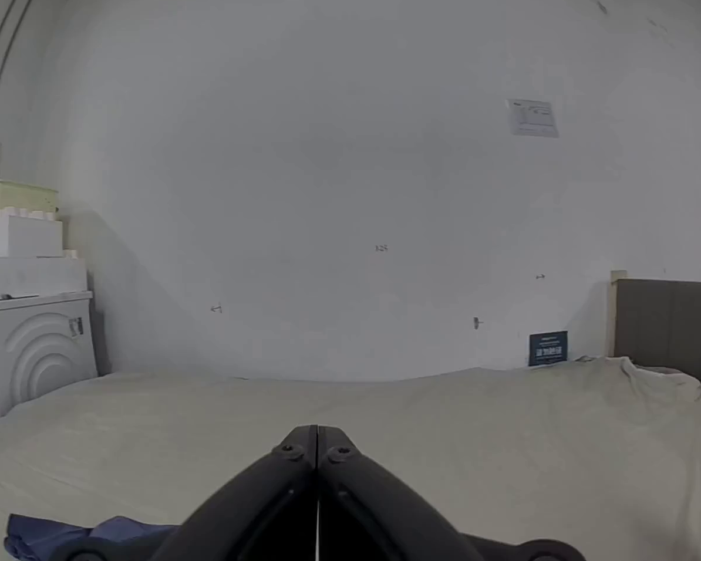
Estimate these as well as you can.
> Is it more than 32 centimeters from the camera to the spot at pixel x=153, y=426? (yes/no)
yes
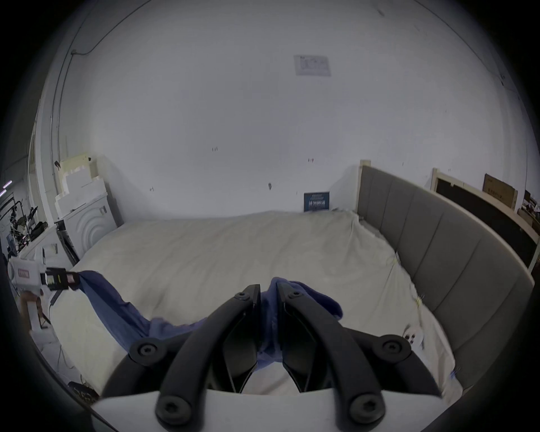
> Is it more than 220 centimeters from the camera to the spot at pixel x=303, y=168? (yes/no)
no
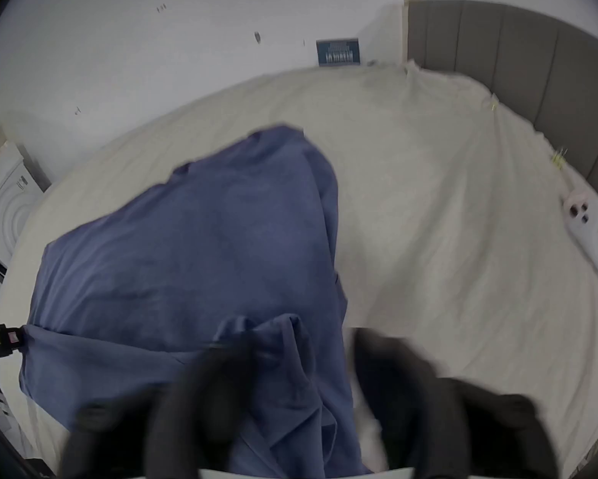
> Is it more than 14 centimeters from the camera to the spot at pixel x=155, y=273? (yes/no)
yes
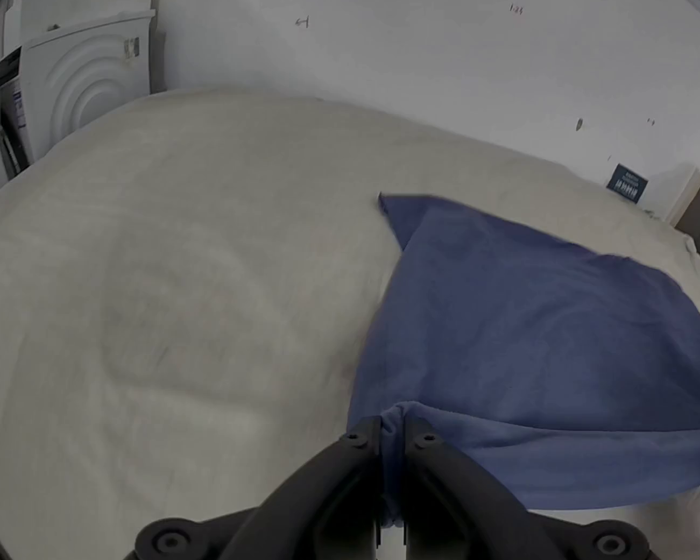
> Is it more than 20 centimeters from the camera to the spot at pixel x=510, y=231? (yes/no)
yes
